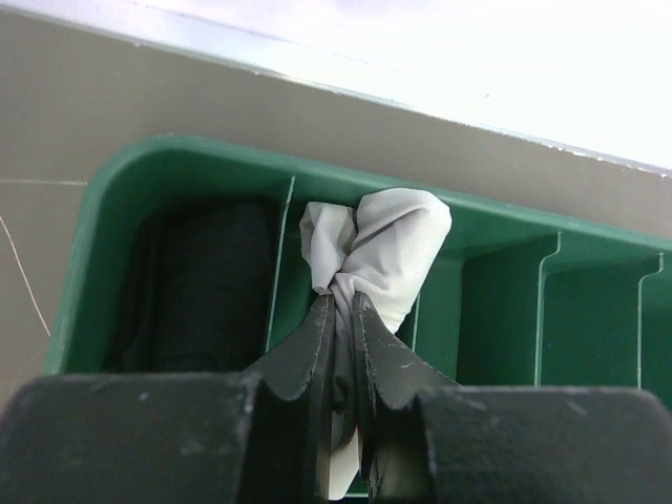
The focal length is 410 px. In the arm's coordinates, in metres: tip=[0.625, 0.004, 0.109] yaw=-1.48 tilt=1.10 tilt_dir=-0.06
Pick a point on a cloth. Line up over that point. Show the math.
Cloth: at (381, 256)
Going straight down, the gripper lands at: (304, 316)
Gap right in the picture ≈ 0.011 m
Gap up in the picture ≈ 0.016 m
Picture right, in the arm's axes = (cos(yaw), sin(yaw)) = (cos(-1.48), sin(-1.48)) = (0.091, -0.996)
Picture up, in the arm's axes = (-sin(yaw), cos(yaw)) = (0.996, 0.091)
Move = gap right × picture right + gap up × picture up = 0.011 × (0.091, -0.996) + 0.016 × (0.996, 0.091) = (0.017, -0.009) m
Goal = tip + move = (0.625, 0.004) + (0.017, -0.009) = (0.642, -0.005) m
Length of the move = √(0.017² + (-0.009)²) = 0.019 m
Lined up already (within 0.02 m)? 0.019 < 0.02, so yes
